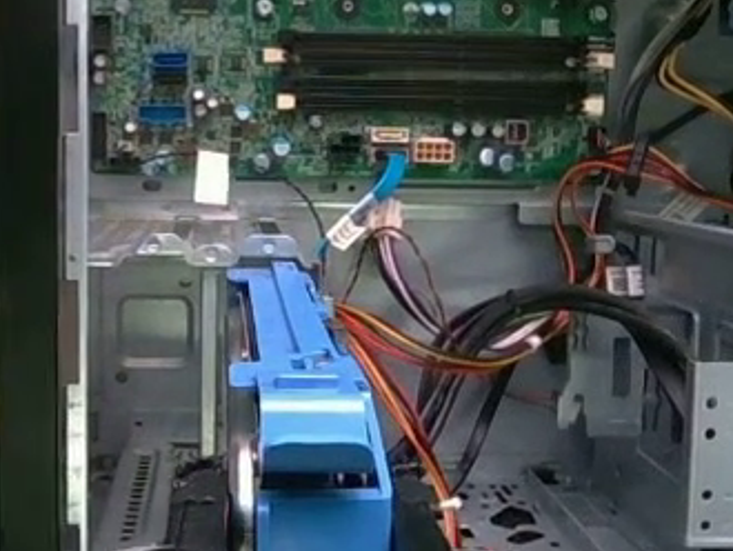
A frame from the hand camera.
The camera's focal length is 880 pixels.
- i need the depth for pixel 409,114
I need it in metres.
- Maybe 0.417 metres.
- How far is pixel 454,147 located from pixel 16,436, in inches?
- Just about 9.7 inches.
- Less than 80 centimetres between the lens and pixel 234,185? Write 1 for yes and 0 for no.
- 1
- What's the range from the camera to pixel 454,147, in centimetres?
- 42.2 centimetres.
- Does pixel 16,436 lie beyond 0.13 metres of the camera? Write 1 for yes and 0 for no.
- 1
